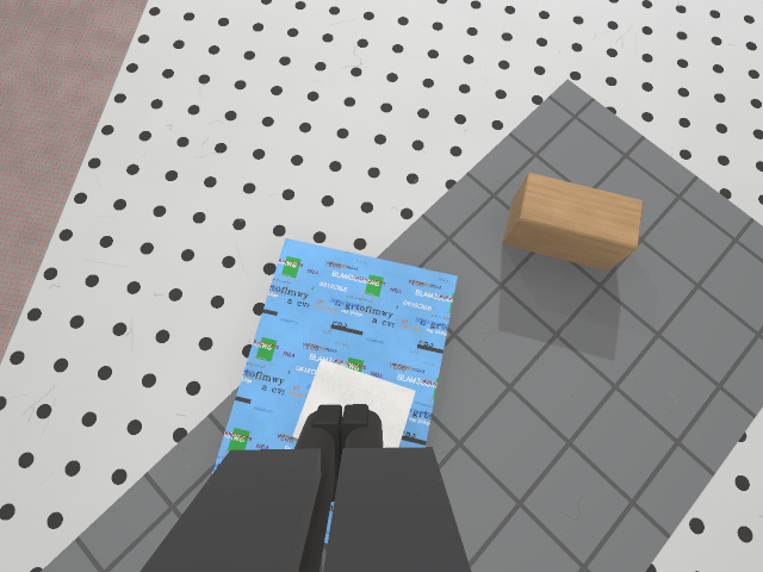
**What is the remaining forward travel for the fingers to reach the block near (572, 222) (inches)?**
Roughly 6.8 inches

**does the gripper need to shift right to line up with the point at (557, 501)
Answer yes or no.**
Yes

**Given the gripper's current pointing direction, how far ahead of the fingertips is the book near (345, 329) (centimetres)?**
Roughly 18.0 centimetres

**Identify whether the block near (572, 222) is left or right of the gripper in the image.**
Right

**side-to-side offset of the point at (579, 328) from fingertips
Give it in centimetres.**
Right by 15.9 centimetres

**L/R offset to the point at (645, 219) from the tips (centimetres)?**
Right by 22.2 centimetres

